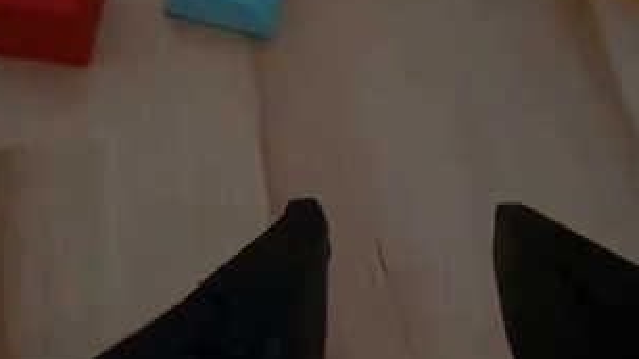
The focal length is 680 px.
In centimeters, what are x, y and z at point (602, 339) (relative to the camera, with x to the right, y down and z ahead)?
(3.0, 1.7, 7.1)

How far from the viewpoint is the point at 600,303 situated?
0.233ft

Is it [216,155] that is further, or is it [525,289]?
[216,155]

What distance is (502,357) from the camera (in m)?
0.206

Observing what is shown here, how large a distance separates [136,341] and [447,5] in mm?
211

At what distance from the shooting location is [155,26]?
222 mm

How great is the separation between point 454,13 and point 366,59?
42mm

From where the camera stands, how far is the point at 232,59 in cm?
22.3

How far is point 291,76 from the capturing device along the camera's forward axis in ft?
0.739

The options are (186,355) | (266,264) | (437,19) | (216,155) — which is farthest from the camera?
(437,19)

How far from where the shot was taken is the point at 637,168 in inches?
9.41

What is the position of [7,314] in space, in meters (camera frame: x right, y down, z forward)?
(-0.081, 0.035, 0.185)

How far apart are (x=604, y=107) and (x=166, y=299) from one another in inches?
6.65

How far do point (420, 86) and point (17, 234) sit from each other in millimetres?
134

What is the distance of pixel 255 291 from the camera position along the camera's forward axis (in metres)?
0.074

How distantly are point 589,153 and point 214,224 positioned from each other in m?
0.134

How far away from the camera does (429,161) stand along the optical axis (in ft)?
0.736

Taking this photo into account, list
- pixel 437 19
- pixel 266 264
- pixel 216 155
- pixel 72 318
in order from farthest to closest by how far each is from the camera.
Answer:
pixel 437 19, pixel 216 155, pixel 72 318, pixel 266 264

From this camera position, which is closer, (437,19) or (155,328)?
(155,328)

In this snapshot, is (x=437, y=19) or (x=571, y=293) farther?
(x=437, y=19)

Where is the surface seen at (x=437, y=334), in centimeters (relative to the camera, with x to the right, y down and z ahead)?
(3.6, 4.6, 20.4)

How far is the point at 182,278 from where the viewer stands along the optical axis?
0.196 metres
